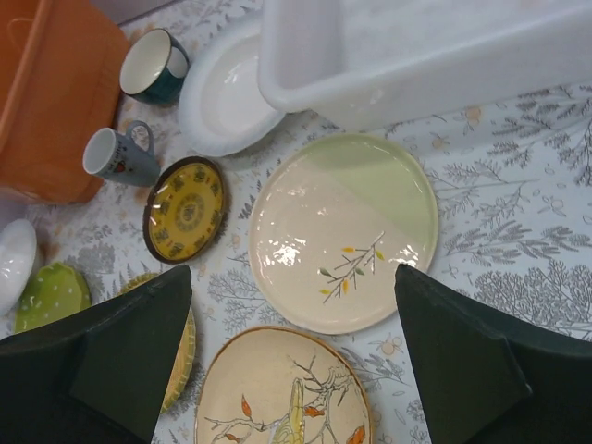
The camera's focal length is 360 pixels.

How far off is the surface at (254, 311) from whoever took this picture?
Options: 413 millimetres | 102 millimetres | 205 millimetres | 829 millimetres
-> 413 millimetres
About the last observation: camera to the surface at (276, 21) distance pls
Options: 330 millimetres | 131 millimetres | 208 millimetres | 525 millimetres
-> 330 millimetres
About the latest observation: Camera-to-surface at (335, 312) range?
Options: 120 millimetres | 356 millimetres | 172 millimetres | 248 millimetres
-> 356 millimetres
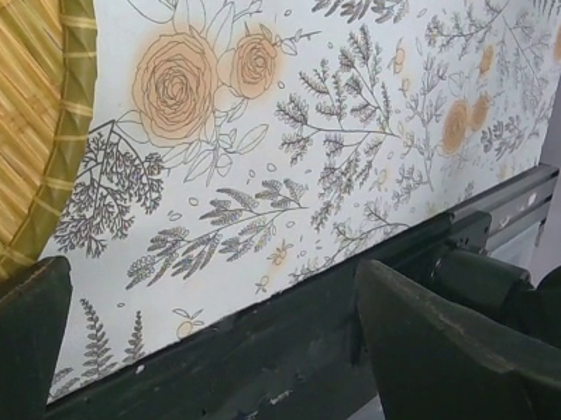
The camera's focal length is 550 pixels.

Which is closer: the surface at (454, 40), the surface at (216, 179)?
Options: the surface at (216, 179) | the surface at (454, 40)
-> the surface at (216, 179)
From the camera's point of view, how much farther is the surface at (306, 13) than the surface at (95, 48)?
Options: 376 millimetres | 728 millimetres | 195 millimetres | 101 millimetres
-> 101 millimetres
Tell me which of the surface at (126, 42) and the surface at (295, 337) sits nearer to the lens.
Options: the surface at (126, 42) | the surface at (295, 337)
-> the surface at (126, 42)
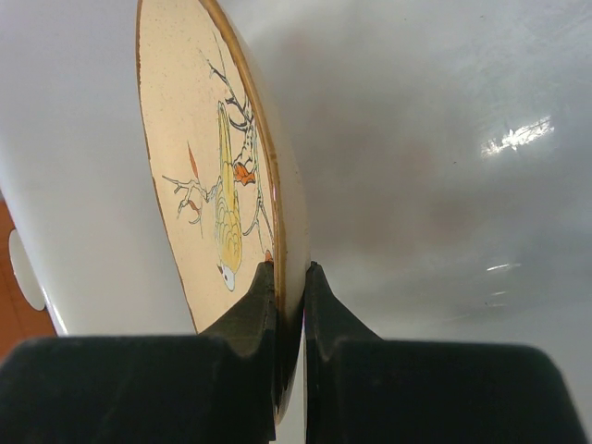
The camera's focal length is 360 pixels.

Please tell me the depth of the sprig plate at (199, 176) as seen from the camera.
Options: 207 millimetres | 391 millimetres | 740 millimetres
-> 207 millimetres
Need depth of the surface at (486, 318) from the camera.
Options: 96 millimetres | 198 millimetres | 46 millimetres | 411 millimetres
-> 198 millimetres
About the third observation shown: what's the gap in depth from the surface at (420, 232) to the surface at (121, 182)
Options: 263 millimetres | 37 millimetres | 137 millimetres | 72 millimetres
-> 72 millimetres
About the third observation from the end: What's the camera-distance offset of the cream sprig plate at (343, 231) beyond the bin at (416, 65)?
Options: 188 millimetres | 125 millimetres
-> 125 millimetres
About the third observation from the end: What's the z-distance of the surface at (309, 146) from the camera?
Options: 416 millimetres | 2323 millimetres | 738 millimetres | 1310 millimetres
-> 416 millimetres
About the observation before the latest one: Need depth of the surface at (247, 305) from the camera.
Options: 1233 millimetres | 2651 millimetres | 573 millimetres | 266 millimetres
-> 266 millimetres
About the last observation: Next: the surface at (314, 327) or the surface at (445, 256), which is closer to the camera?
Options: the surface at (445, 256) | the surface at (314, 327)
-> the surface at (314, 327)
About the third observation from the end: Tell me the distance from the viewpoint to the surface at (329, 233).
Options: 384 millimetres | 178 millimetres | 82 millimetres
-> 384 millimetres
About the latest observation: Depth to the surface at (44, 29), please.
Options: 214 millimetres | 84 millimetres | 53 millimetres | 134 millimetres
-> 214 millimetres
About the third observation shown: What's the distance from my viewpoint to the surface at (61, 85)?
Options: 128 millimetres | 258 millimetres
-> 258 millimetres
